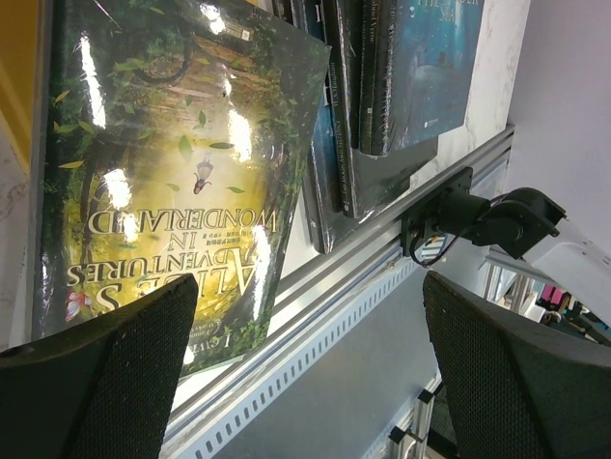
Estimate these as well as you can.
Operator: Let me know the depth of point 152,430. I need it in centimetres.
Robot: 10.8 centimetres
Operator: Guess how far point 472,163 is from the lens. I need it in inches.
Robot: 24.2 inches
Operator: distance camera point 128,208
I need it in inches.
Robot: 6.9 inches
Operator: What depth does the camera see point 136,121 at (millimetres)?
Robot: 164 millimetres
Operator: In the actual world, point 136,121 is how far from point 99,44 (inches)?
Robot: 1.2 inches
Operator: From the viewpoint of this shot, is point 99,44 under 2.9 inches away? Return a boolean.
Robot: False
